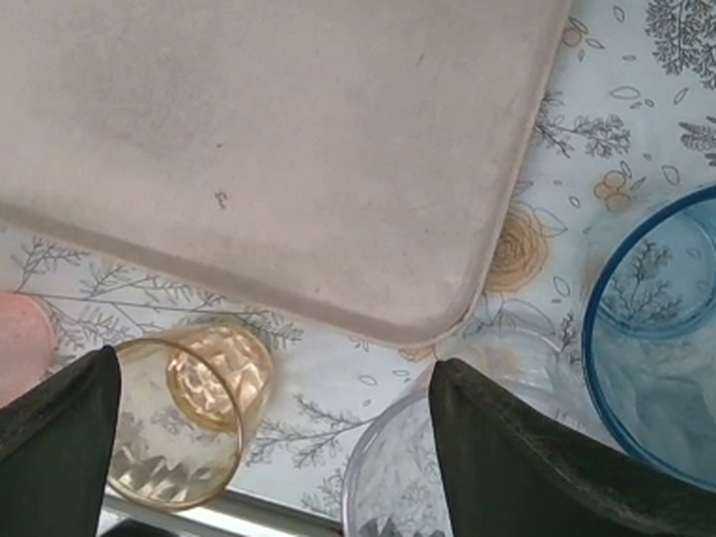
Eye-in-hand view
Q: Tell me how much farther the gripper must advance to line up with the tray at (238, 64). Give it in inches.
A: 8.4
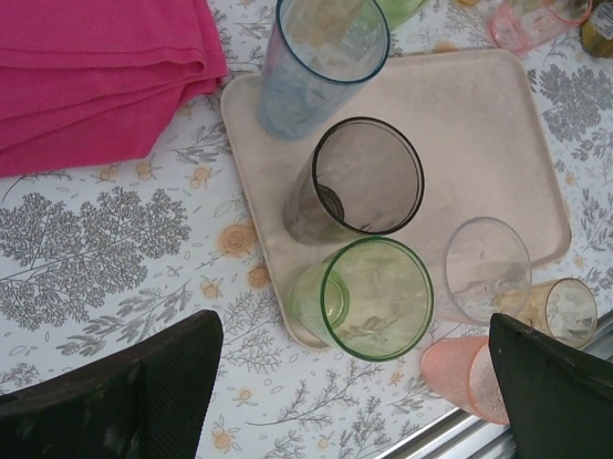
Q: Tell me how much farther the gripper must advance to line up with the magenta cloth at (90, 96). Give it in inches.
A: 9.2
